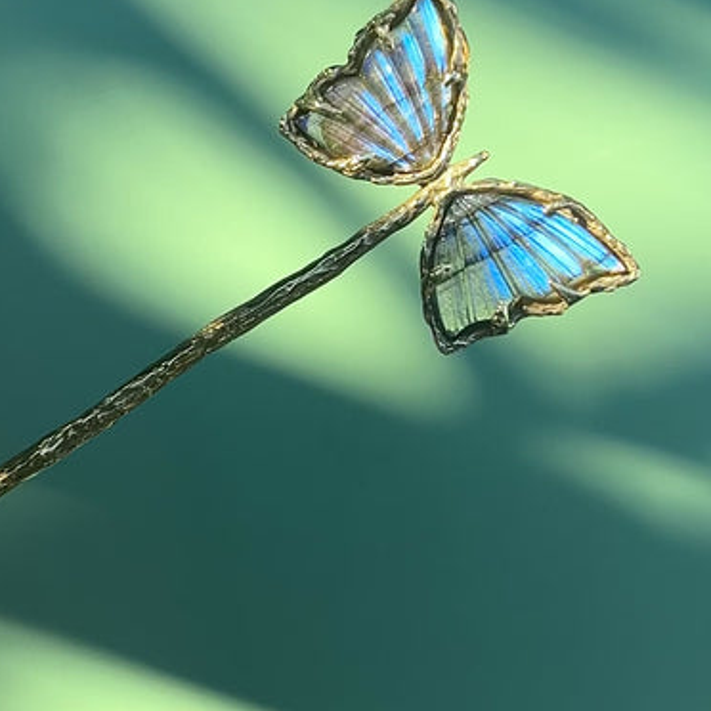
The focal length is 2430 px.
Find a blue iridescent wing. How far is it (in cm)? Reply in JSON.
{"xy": [513, 260], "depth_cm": 24.4}
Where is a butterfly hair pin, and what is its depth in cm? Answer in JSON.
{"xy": [473, 220], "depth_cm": 24.2}
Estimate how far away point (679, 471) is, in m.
0.31
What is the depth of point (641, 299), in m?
0.31
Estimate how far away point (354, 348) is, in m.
0.31
